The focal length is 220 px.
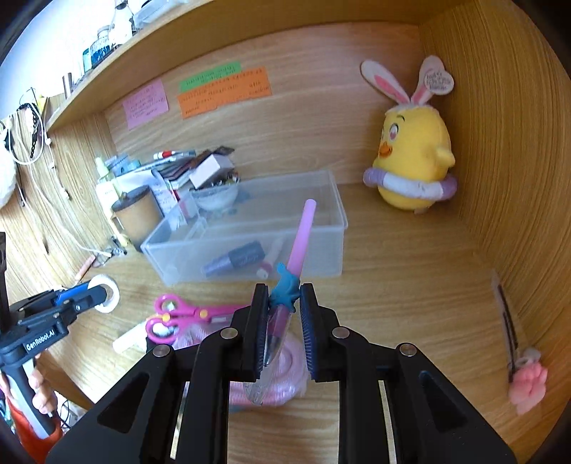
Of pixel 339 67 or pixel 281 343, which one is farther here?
pixel 339 67

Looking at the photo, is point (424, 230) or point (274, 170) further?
point (274, 170)

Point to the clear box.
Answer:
[335,213]

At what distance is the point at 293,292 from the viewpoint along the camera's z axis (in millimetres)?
119

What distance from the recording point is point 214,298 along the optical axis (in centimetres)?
26.5

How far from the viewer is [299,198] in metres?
0.37

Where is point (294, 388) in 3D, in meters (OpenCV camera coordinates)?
(0.009, 0.110, 0.132)

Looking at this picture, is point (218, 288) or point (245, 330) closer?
point (245, 330)

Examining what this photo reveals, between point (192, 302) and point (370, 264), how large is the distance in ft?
0.77

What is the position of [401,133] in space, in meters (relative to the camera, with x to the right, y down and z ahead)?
(0.175, -0.150, 0.261)

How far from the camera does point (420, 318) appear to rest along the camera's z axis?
182 mm

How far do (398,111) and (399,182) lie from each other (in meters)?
0.12

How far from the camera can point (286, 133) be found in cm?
41.4

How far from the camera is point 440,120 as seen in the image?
22.5cm

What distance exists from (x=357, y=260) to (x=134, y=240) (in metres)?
0.40

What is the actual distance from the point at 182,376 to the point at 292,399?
133 mm

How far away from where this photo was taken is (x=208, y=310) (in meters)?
0.21

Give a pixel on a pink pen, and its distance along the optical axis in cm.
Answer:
(302, 235), 14.8 cm

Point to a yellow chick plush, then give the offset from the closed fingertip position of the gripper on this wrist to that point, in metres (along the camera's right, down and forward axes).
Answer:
[414, 157], offset (0.185, -0.148, 0.125)

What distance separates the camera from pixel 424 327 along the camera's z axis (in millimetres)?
172

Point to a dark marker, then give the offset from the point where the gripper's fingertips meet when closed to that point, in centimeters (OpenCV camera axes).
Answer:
(235, 262), offset (-5.6, -0.6, 12.8)

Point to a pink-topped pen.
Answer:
(514,342)
